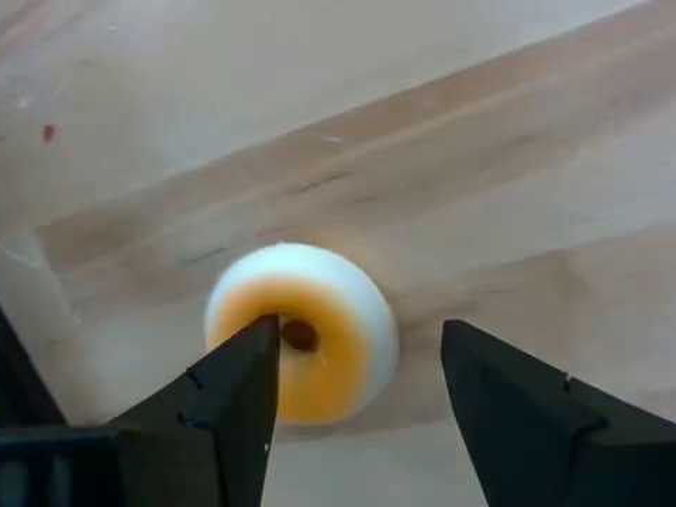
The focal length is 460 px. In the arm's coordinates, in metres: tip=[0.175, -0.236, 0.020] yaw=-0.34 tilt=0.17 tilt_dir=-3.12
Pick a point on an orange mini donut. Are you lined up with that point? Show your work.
Orange mini donut: pixel (290, 280)
Going straight down, the gripper lands at: (370, 314)
Gap right in the image ≈ -0.021 m
Gap up in the image ≈ 0.009 m
Image right, in the arm's axes = (cos(yaw), sin(yaw)) = (cos(-0.34), sin(-0.34)) = (0.943, -0.333)
Image up, in the arm's axes = (-sin(yaw), cos(yaw)) = (0.333, 0.943)
Move = gap right × image right + gap up × image up = -0.021 × (0.943, -0.333) + 0.009 × (0.333, 0.943) = (-0.017, 0.015) m
New position = tip + move = (0.175, -0.236) + (-0.017, 0.015) = (0.158, -0.221) m
Distance to move = √((-0.017)² + 0.015²) = 0.023 m
Lined up (within 0.02 m)? 0.023 ≥ 0.02, so no
